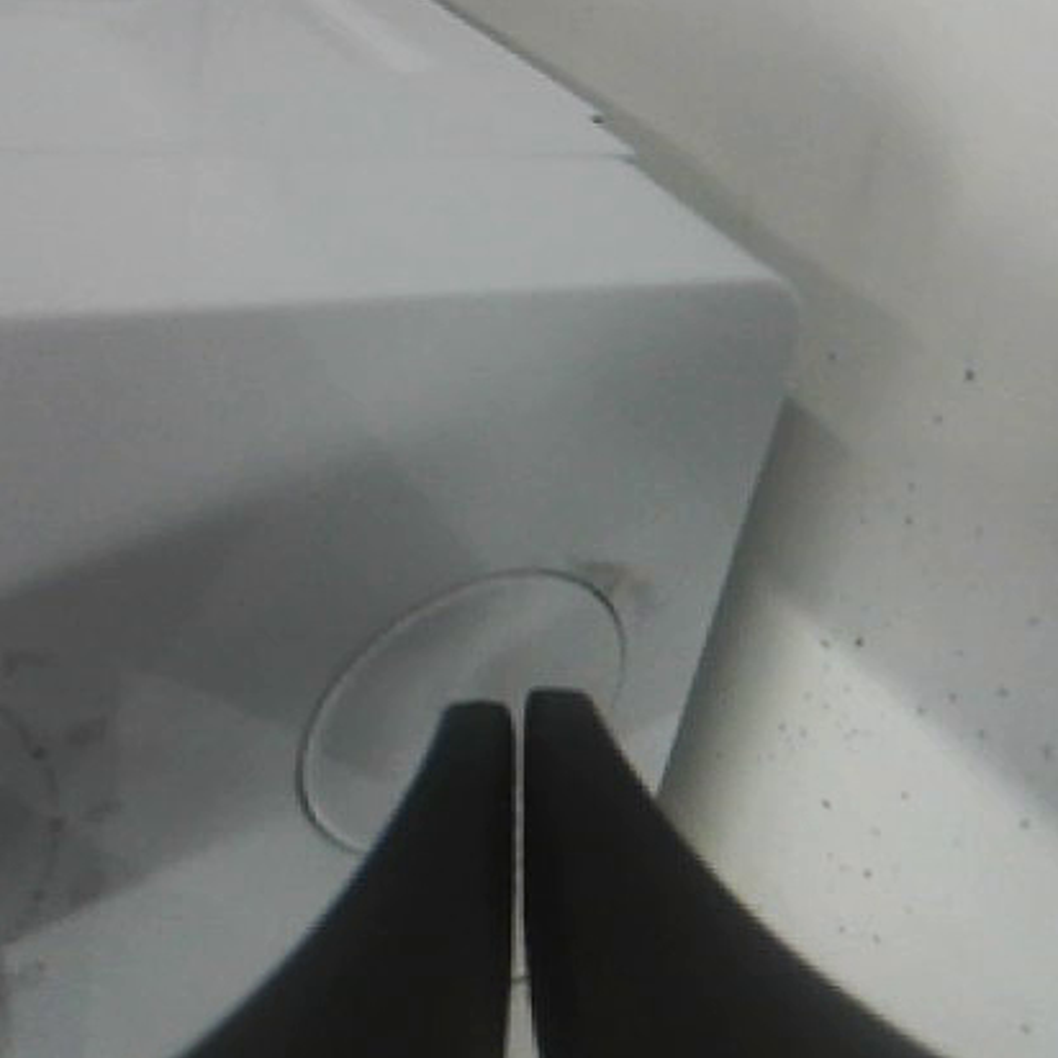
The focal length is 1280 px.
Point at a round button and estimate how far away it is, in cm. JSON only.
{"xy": [499, 638], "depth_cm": 11.3}
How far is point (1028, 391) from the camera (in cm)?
12.1
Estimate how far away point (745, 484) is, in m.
0.116
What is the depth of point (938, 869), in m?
0.135
